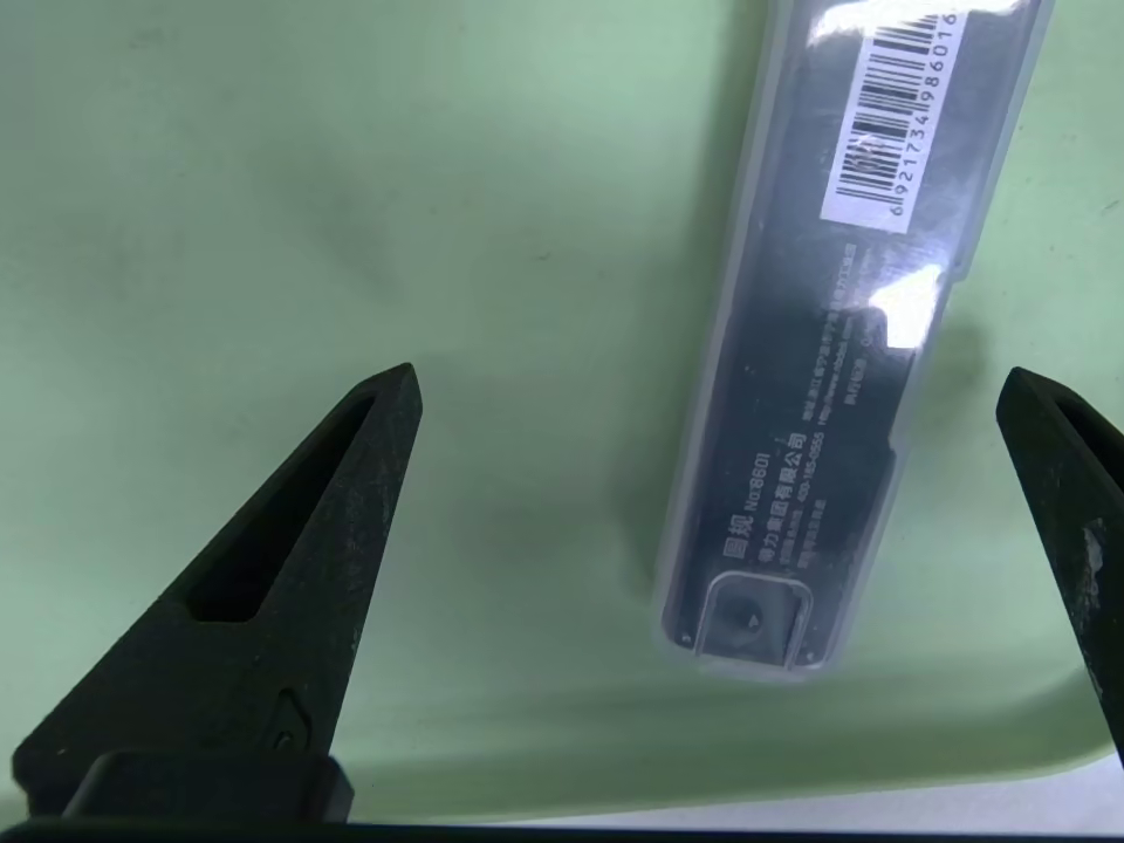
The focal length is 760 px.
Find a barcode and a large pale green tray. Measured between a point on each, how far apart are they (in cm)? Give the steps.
Barcode: pixel (907, 54), depth: about 10.1 cm
Large pale green tray: pixel (241, 200), depth: about 12.7 cm
Offset in the image plane: about 10.4 cm
Depth offset = 12.7 - 10.1 = 2.6 cm
Total distance = sqrt(offset in the image plane^2 + depth offset^2) = sqrt(10.4^2 + 2.6^2) = 10.7 cm
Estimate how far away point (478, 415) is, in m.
0.139
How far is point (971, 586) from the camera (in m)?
0.148
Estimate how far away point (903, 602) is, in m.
0.150
